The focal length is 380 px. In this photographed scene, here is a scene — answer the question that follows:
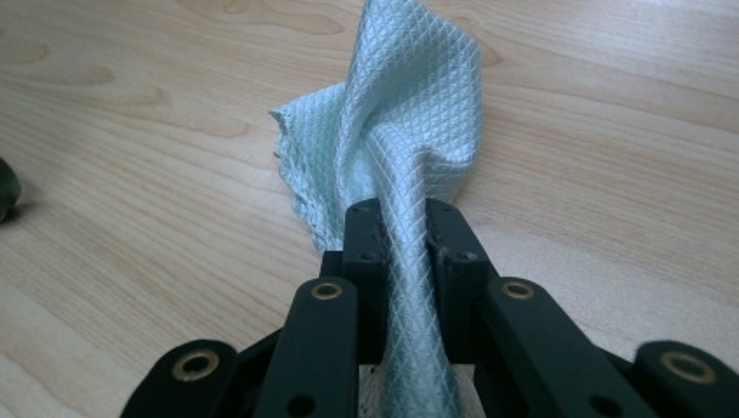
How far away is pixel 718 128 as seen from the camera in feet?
0.385

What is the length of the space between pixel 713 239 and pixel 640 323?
33mm

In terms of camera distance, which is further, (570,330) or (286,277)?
(286,277)

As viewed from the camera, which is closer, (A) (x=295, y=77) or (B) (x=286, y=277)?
(B) (x=286, y=277)

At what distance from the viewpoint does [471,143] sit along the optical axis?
0.343ft

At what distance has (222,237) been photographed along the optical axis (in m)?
0.136

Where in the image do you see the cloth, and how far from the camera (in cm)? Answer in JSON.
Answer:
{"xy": [410, 105], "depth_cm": 10.3}

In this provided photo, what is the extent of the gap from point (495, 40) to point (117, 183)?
16.1cm

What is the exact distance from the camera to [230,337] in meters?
0.122

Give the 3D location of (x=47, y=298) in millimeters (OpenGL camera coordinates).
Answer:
(-120, -34, -141)

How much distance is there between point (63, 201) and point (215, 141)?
0.069 m

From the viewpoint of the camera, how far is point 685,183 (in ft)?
0.373

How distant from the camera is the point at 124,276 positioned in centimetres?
13.8

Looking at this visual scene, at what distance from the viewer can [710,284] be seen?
10.3cm

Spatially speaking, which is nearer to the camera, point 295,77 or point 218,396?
point 218,396

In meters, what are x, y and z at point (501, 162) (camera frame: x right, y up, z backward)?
(0.045, 0.015, -0.127)

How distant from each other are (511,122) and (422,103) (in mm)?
46

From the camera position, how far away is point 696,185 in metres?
0.113
